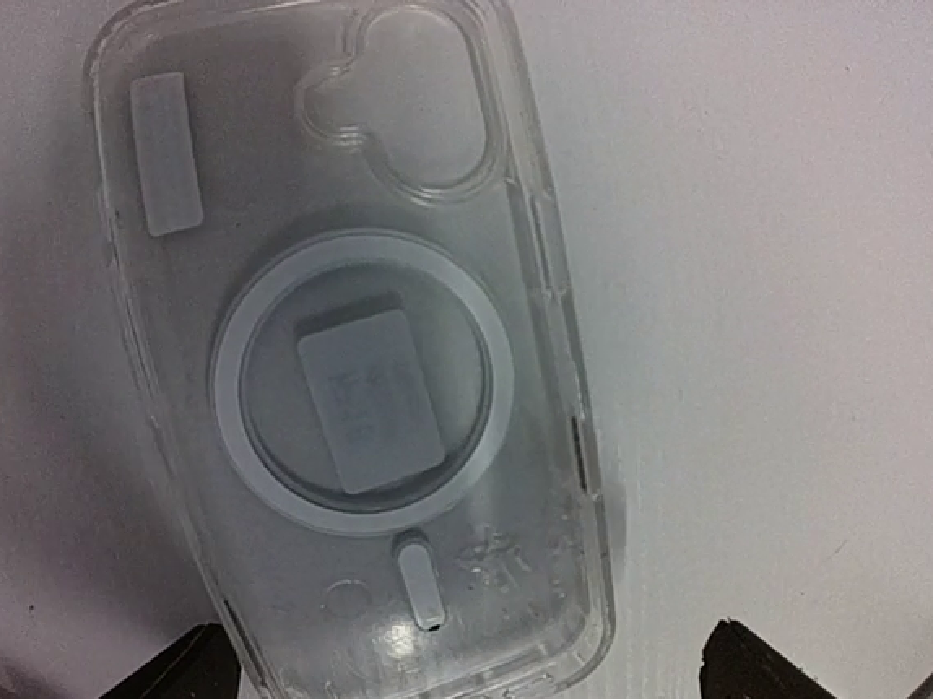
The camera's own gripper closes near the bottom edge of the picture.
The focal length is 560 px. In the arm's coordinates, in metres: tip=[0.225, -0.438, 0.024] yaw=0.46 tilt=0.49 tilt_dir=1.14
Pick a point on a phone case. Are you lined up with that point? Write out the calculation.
Phone case: pixel (355, 390)
Spot straight below the gripper: (436, 624)
Offset right in the picture ≈ -0.013 m
Offset up in the picture ≈ 0.050 m
Picture right, in the arm's axes = (cos(yaw), sin(yaw)) = (cos(0.46), sin(0.46)) = (0.896, 0.444)
Picture up, in the arm's axes = (-sin(yaw), cos(yaw)) = (-0.444, 0.896)
Move = offset right · picture right + offset up · picture up = -0.013 · (0.896, 0.444) + 0.050 · (-0.444, 0.896) = (-0.034, 0.039) m
Goal = tip + move = (0.225, -0.438) + (-0.034, 0.039) = (0.191, -0.399) m
Length of the move = √((-0.034)² + 0.039²) = 0.052 m
Lined up (within 0.02 m)? 0.052 ≥ 0.02, so no
